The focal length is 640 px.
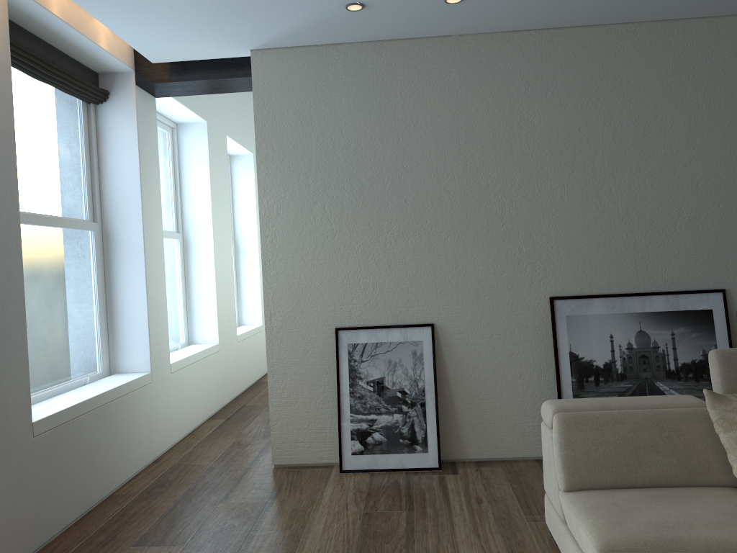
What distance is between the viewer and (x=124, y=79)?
4.91 metres

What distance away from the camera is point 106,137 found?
4.93m

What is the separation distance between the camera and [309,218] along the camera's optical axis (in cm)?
456

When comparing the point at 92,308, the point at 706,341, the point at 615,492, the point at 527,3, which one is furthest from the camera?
the point at 92,308

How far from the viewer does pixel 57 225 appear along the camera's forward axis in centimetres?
432

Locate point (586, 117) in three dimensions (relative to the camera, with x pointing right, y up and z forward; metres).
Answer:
(1.51, 1.10, 4.42)

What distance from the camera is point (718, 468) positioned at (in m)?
2.77

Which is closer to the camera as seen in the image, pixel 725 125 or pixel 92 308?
pixel 725 125

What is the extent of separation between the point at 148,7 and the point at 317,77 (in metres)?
1.23

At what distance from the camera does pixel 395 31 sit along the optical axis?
4.33 meters

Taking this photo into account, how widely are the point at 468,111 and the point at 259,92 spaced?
149cm

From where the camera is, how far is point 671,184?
14.4ft

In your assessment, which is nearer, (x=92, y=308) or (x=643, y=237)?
(x=643, y=237)

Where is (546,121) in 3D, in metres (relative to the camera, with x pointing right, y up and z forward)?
(1.24, 1.08, 4.44)

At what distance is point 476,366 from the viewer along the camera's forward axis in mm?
4501

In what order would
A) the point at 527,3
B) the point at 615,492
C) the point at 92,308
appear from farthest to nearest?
1. the point at 92,308
2. the point at 527,3
3. the point at 615,492

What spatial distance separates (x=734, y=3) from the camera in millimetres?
4144

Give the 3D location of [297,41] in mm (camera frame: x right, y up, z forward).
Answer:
(-492, 1632, 4433)

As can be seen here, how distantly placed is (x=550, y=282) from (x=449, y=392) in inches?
41.4

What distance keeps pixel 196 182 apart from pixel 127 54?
6.67ft

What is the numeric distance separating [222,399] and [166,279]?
4.72 ft

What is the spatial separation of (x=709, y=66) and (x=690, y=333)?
1822mm

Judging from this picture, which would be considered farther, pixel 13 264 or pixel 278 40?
pixel 278 40
